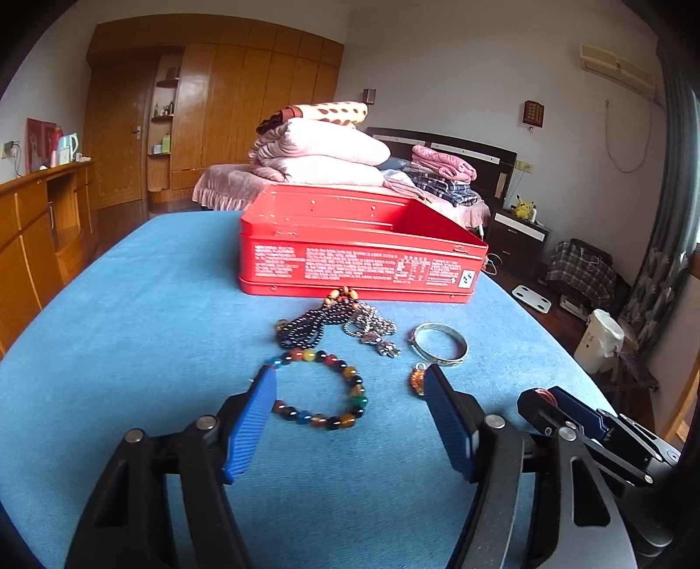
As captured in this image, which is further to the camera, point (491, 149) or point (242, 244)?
point (491, 149)

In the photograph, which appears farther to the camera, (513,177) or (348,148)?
(513,177)

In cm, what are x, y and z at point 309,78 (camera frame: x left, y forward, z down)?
(57.2, 282.4, -311.0)

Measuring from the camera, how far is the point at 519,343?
225 millimetres

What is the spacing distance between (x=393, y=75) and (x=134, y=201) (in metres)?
3.719

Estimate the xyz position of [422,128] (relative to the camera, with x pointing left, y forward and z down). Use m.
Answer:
(-0.811, 2.477, -1.896)

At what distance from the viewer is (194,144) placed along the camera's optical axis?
241.9cm

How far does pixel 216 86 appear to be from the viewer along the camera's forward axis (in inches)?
84.67

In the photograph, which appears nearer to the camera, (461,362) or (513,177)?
(461,362)

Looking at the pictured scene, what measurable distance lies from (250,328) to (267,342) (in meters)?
0.022

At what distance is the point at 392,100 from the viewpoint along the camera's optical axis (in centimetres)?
260.8

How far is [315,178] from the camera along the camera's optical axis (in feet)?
3.787

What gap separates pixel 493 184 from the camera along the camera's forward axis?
2088mm

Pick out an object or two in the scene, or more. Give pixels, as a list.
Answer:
- beaded bracelet (323, 390)

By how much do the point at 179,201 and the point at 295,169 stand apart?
2.475 meters

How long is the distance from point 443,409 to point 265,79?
3900mm

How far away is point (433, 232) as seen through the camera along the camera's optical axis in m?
0.371

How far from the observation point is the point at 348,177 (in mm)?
1273
